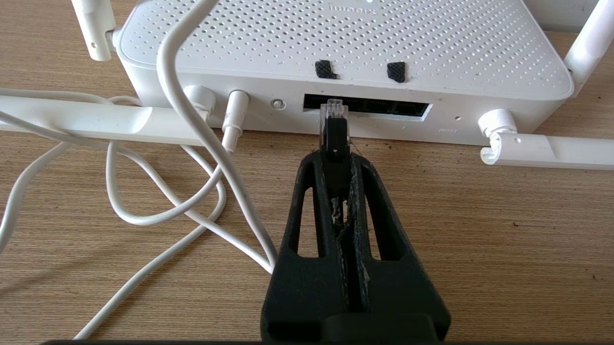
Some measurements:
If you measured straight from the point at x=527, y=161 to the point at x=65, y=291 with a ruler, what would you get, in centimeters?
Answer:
18 cm
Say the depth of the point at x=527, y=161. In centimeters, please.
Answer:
13 cm
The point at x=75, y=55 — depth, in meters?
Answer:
0.18 m
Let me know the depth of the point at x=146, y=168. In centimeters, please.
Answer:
14 cm
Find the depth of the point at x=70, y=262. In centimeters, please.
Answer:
12 cm
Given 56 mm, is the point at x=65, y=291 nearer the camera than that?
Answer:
nope
